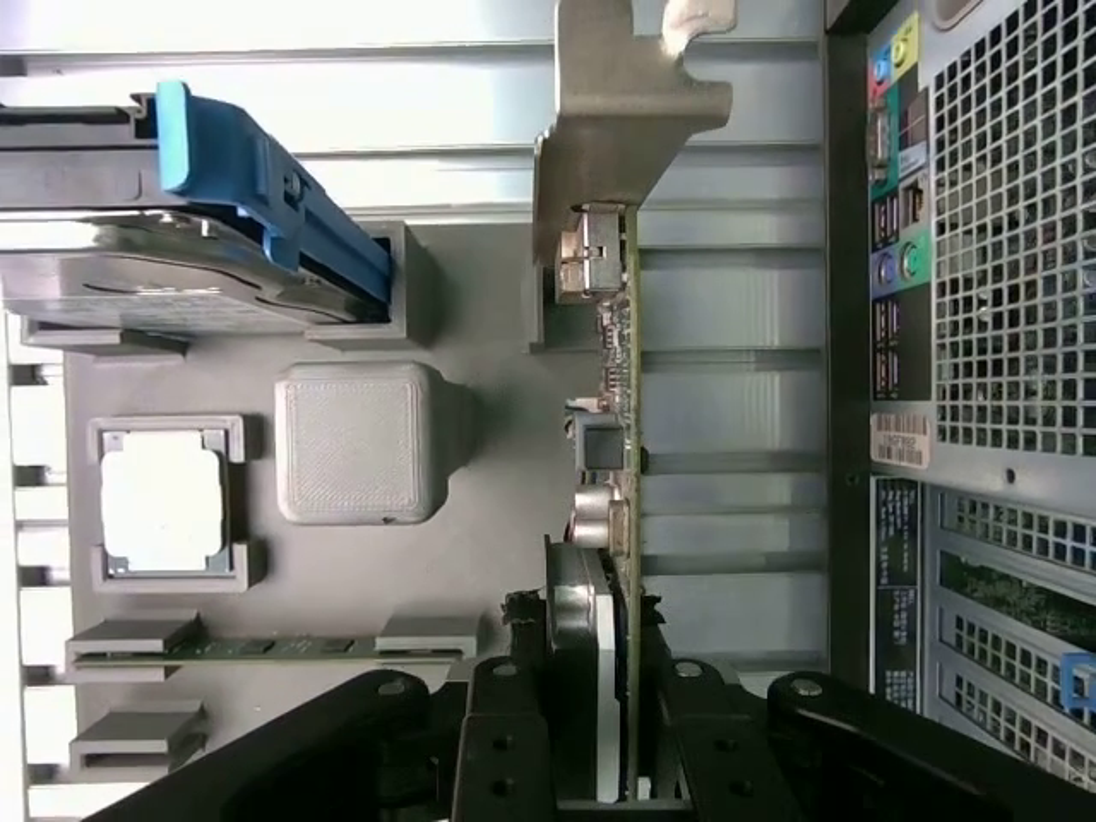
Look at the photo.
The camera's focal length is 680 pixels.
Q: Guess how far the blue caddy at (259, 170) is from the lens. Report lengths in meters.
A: It's 0.112 m away.
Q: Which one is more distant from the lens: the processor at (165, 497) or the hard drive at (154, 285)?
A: The farther one is the processor.
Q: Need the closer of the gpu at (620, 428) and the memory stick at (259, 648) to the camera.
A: The gpu is in front.
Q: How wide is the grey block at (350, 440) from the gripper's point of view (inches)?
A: I'd say 1.1 in.
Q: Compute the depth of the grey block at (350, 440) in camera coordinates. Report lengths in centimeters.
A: It's roughly 11.7 cm from the lens.
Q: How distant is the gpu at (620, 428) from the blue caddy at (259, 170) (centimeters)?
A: I get 7.9 cm.
